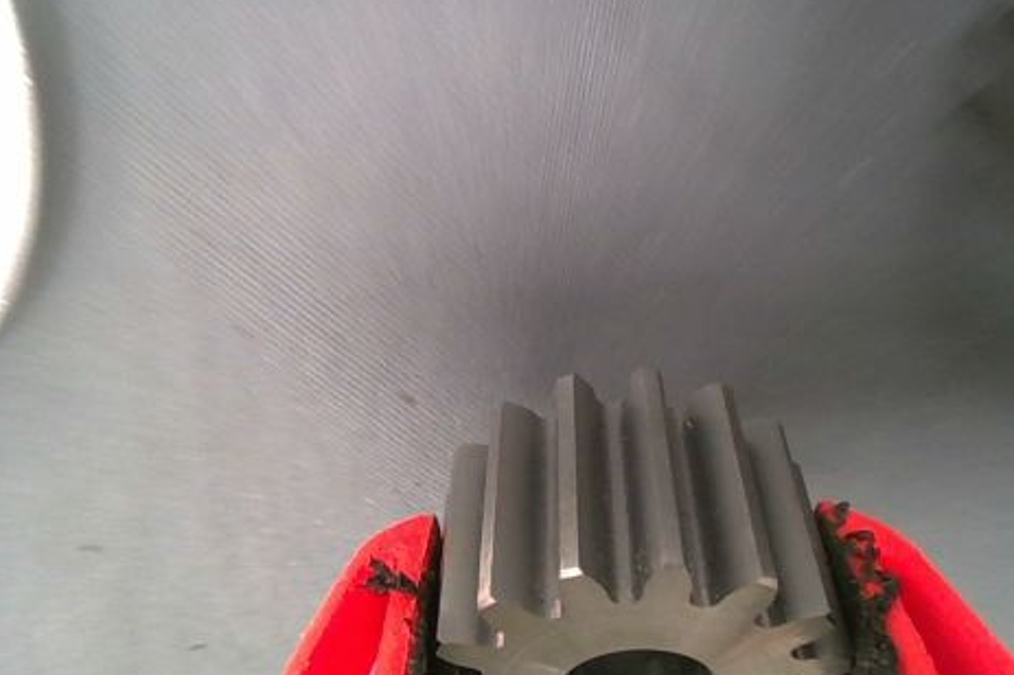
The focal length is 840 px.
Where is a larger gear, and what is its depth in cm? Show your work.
Pixel: (636, 605)
Opposite edges: (443, 573), (826, 573)
Size in pixels = 826 - 443 = 383 px
Actual size ≈ 3.6 cm
Distance from the camera = focal length × actual size / size in pixels = 840 × 3.6 / 383 = 7.9 cm
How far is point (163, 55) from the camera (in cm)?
9.6
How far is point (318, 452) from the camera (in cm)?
13.3
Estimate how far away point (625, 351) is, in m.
0.122
